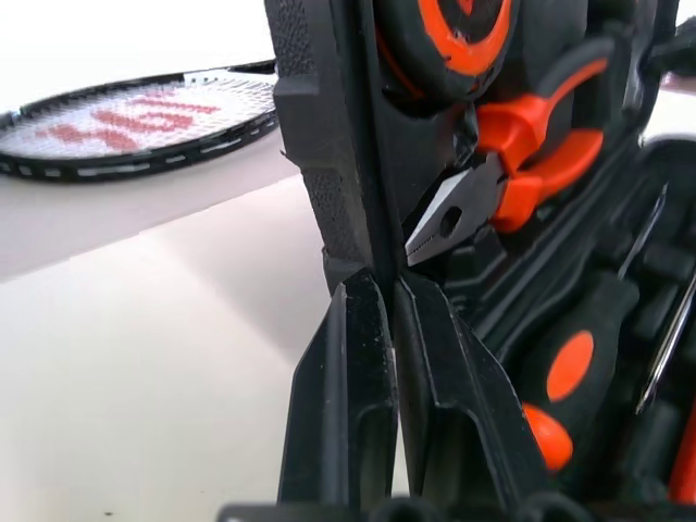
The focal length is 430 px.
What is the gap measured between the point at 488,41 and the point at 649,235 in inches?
5.17

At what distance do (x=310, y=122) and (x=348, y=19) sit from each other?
0.020 m

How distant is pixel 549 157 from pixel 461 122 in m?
0.066

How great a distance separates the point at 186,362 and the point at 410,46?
0.131m

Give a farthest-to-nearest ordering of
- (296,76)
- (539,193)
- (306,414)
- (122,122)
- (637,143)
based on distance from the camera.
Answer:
(122,122) → (637,143) → (539,193) → (296,76) → (306,414)

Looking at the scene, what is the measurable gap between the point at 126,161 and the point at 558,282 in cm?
27.6

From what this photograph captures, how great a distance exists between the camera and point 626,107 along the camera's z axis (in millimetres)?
196

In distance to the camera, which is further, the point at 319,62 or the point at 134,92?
the point at 134,92

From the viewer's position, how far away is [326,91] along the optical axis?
80 millimetres

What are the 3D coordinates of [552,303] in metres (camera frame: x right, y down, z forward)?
(0.070, 0.015, 0.144)

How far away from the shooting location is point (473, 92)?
105 millimetres

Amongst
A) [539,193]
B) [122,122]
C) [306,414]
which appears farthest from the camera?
[122,122]

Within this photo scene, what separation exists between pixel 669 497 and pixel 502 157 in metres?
0.103

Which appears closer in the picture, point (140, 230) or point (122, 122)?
point (140, 230)

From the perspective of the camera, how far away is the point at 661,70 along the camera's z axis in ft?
0.693

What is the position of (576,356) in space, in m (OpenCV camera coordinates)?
(0.070, 0.029, 0.129)

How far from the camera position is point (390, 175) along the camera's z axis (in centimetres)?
8.9

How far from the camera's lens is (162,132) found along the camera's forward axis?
34.0cm

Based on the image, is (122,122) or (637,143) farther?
(122,122)

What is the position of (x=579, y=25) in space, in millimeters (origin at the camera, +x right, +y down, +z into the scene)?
(81, -82, 147)

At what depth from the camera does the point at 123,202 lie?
10.35 inches

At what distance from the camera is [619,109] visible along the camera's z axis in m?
0.190

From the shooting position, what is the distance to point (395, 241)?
0.094 m
